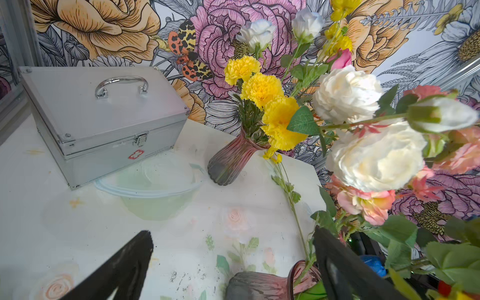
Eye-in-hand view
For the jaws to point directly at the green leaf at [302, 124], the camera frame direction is up.
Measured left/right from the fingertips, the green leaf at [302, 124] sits 0.079 metres right.
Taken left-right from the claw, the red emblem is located 0.233 metres left.
